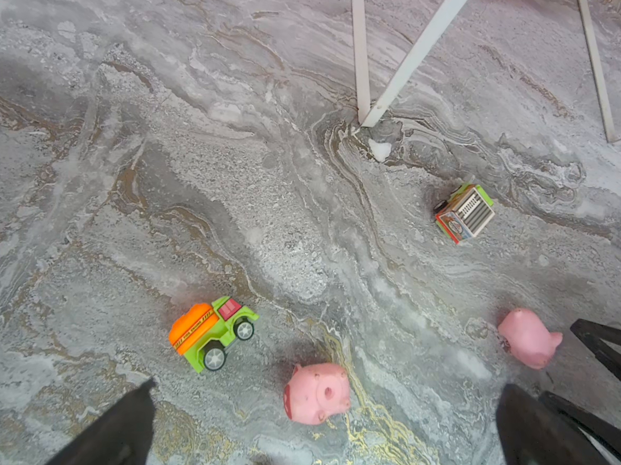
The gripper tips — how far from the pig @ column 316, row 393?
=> It's 139 millimeters.
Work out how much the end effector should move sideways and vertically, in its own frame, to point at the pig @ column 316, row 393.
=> It's 5 millimeters to the left and 111 millimeters down in the gripper's frame.
